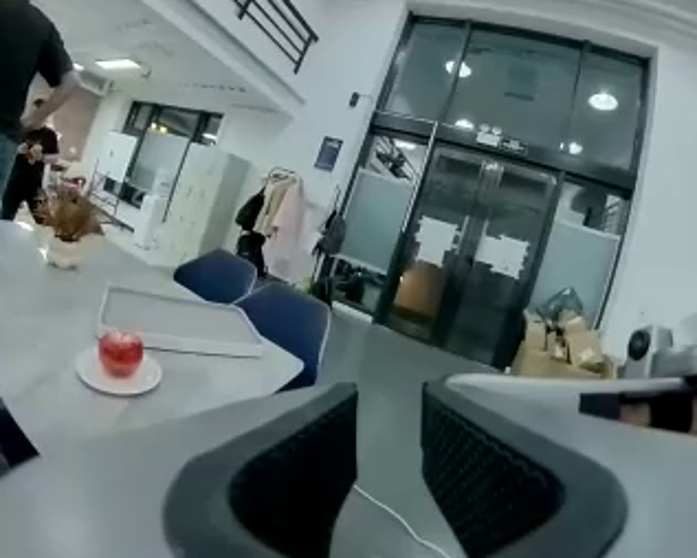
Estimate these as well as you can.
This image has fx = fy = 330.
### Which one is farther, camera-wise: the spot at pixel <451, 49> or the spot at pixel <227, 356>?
The spot at pixel <451, 49>.

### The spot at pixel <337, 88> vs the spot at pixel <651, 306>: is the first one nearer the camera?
No.

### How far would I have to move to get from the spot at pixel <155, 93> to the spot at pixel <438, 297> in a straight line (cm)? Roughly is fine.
629 centimetres.

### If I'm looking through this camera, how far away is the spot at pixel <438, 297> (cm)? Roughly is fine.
396 centimetres.

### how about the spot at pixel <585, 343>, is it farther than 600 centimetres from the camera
No.

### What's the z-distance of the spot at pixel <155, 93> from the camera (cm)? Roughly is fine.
539 centimetres.

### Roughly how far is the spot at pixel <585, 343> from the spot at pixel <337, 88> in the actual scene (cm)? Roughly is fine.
429 centimetres.

